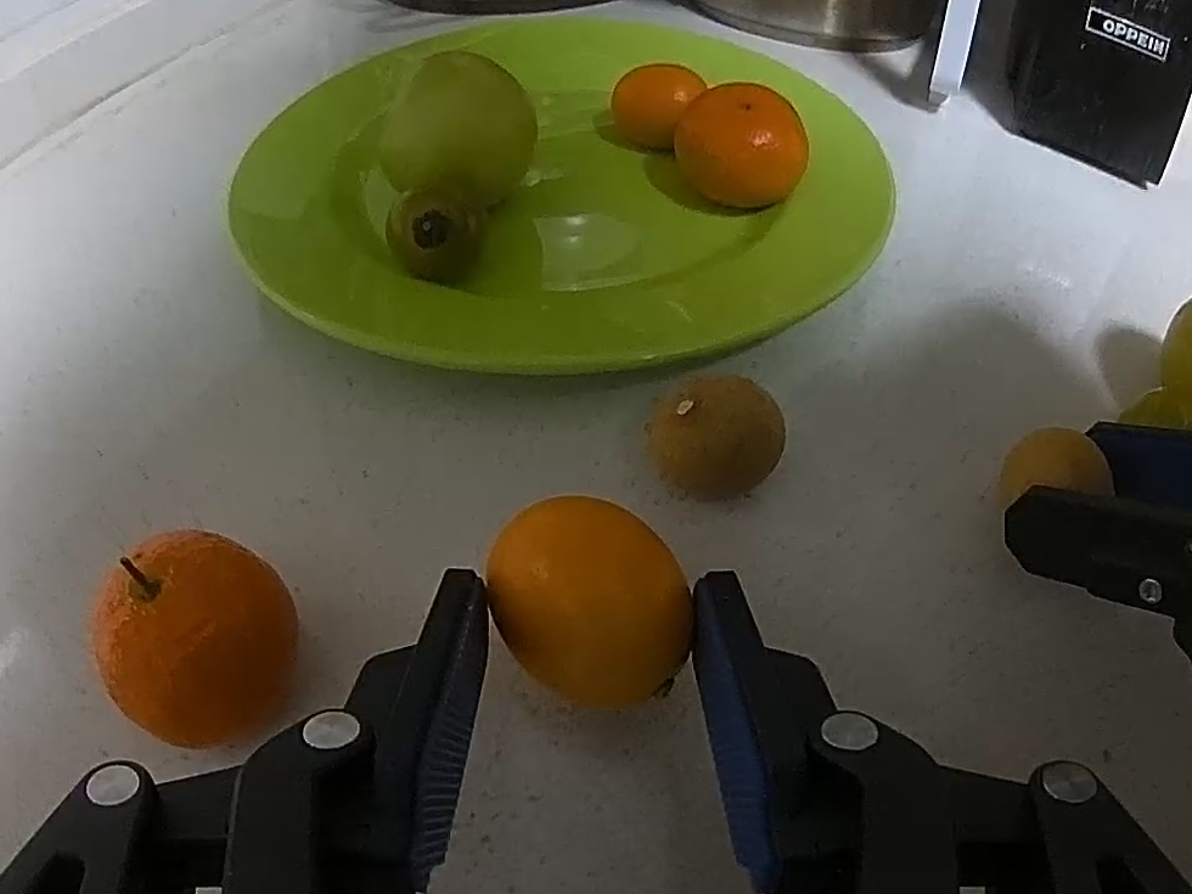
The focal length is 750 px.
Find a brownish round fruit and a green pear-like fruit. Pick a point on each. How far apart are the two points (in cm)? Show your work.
Brownish round fruit: pixel (715, 428), depth ≈ 15.1 cm
Green pear-like fruit: pixel (459, 127), depth ≈ 20.0 cm
Difference across the image ≈ 10.4 cm
Depth difference = 20.0 − 15.1 = 4.9 cm
Straight-line distance = √(difference across the image² + depth difference²) = √(10.4² + 4.9²) = 11.5 cm
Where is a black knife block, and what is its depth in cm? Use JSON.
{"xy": [1094, 11], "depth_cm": 24.2}
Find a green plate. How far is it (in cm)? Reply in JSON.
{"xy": [607, 270], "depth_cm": 21.1}
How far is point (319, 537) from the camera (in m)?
0.157
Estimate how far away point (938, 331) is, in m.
0.203
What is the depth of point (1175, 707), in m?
0.122
